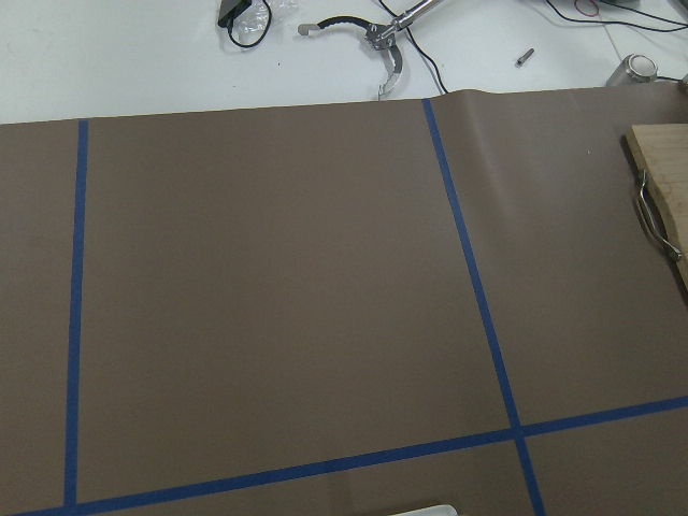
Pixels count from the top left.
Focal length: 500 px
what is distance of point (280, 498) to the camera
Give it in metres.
Roughly 0.434 m from the viewpoint.

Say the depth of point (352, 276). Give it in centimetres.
I'd say 52.1 cm.

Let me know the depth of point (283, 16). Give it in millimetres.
That's 786 mm.

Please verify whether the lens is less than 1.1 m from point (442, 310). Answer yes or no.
yes

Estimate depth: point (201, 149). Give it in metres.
0.559 m, roughly.

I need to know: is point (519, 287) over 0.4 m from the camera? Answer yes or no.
yes

